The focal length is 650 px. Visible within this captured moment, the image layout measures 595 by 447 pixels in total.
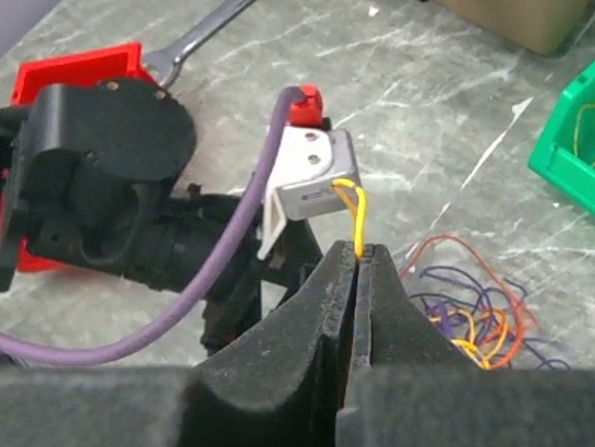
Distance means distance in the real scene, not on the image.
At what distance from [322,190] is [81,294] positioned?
1.102 ft

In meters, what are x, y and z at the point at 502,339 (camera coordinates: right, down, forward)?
(0.147, 0.083, 0.458)

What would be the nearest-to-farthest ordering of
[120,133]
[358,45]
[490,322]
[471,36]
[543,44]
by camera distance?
[120,133] → [490,322] → [543,44] → [471,36] → [358,45]

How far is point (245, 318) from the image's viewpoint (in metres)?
0.384

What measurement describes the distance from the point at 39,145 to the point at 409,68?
0.364 meters

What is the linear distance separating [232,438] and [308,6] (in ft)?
2.075

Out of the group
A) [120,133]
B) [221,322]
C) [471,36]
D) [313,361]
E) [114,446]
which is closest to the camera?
[114,446]

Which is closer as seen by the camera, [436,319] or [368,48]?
[436,319]

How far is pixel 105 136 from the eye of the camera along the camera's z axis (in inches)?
11.73

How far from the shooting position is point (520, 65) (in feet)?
1.753

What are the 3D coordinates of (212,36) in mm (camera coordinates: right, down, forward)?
(-84, -187, 658)

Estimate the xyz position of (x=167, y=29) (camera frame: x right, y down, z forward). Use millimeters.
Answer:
(-132, -201, 681)

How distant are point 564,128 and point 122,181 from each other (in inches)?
12.03

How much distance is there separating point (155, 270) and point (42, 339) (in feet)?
0.882

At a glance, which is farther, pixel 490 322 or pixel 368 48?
pixel 368 48

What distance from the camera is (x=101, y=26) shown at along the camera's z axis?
2.345 ft

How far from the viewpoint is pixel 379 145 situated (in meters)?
0.551

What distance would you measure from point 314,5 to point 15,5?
1.166ft

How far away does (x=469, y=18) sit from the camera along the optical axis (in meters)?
0.550

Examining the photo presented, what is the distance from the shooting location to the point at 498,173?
19.93 inches

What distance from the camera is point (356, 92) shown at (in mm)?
578

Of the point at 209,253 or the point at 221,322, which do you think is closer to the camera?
the point at 209,253

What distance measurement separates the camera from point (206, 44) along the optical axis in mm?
657
